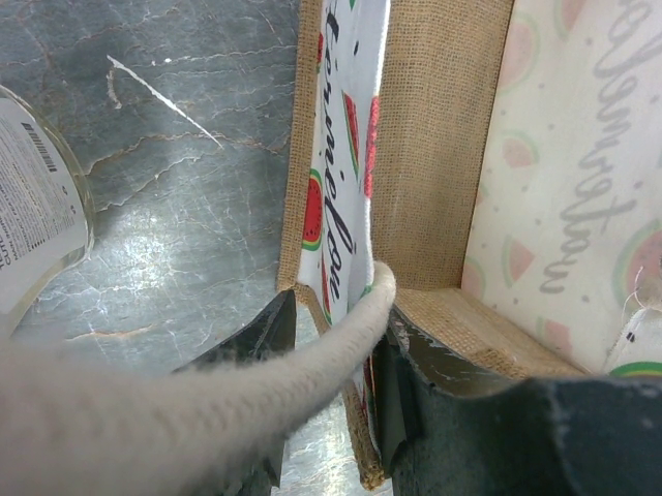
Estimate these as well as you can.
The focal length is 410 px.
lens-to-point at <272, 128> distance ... 22.9 cm.
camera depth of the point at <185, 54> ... 20.8 cm.
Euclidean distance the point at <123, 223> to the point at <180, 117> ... 6.7 cm.
